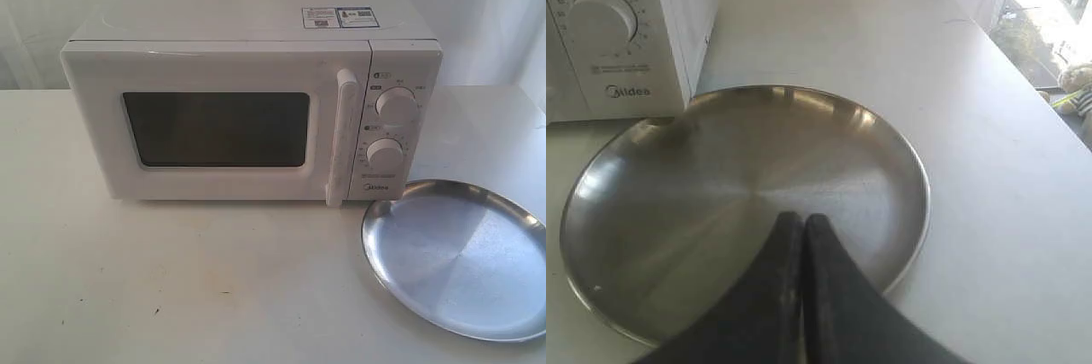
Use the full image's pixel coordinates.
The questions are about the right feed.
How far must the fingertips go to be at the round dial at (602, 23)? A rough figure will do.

Approx. 28 centimeters

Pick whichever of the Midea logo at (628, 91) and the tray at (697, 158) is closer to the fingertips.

The tray

